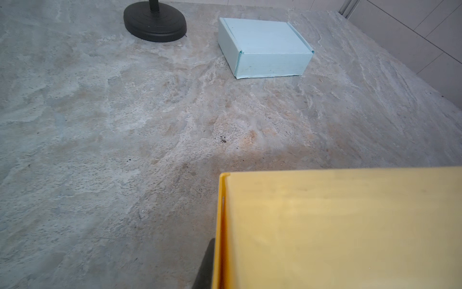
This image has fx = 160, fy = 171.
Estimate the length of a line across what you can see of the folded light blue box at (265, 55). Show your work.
Physical size ≈ 11.6 cm
Edges: (264, 77), (267, 20)
Size in pixels = √((267 − 264)² + (77 − 20)²) = 57 px
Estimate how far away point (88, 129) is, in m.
0.192
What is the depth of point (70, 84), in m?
0.220
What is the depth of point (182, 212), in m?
0.166
